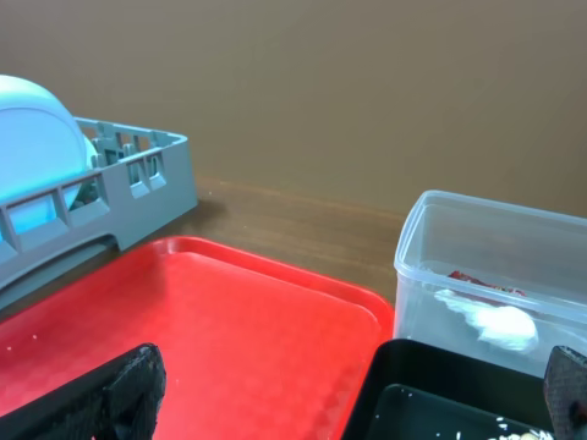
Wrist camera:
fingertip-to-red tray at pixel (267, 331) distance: 29 cm
